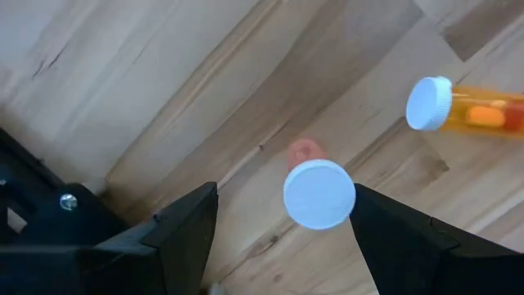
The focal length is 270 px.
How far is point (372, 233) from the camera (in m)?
0.088
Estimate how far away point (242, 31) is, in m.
0.146
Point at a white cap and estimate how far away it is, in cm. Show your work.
Location: (318, 194)
Opposite edges: (282, 194), (355, 194)
Size in the image = 355 - 282 = 73 px
Physical size ≈ 2.5 cm
Distance = focal length × physical size / size in the image = 270 × 2.5 / 73 = 9.2 cm
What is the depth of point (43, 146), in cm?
17.0
